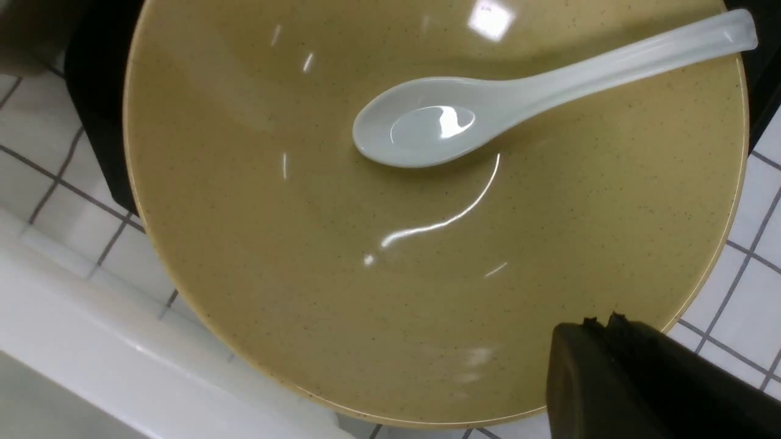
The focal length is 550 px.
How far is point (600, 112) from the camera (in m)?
0.237
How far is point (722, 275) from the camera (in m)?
0.280
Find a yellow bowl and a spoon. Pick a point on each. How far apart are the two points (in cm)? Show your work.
Yellow bowl: pixel (386, 281), depth ~ 25.5 cm
Spoon: pixel (435, 116), depth ~ 25.5 cm
Offset in the image plane ~ 8.0 cm
Depth offset = 25.5 - 25.5 = 0.0 cm
Total distance = sqrt(offset in the image plane**2 + depth offset**2) = sqrt(8.0**2 + 0.0**2) = 8.0 cm
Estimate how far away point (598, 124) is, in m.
0.238
